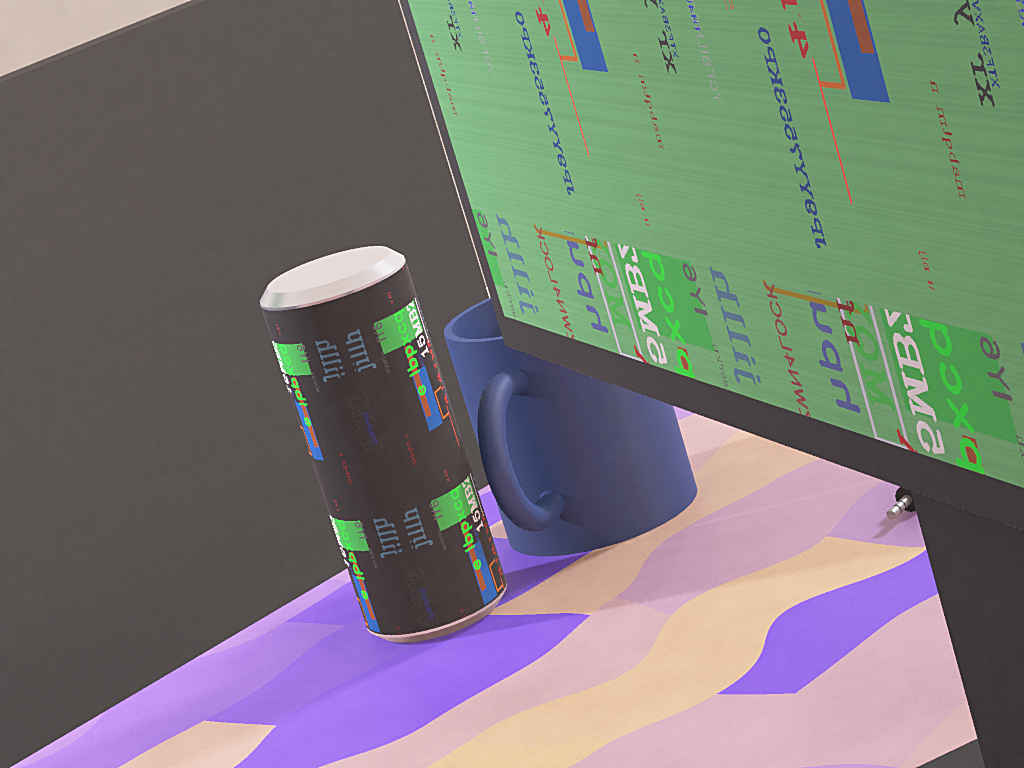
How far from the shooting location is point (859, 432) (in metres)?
0.65

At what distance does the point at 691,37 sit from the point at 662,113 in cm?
3.5

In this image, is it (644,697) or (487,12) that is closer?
(487,12)

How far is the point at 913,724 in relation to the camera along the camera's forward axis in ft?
2.67

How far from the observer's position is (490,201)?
0.82 m

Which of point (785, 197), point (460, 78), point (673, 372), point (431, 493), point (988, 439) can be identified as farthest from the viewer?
point (431, 493)

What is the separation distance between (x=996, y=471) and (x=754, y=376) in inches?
4.28

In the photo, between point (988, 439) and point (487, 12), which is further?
point (487, 12)

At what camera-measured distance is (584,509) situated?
3.383 ft

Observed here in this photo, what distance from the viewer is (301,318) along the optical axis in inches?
37.89

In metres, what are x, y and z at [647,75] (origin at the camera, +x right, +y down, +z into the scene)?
(0.033, -0.074, 0.679)

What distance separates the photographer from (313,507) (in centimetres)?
149.2

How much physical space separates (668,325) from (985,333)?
0.17 meters

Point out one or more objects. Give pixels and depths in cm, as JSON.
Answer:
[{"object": "mug", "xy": [566, 446], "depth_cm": 102.5}]

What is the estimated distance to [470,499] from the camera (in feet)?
3.26

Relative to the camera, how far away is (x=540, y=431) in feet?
3.36

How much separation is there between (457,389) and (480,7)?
0.80m

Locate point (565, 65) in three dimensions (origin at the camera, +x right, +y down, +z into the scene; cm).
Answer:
(1.4, -8.2, 72.5)
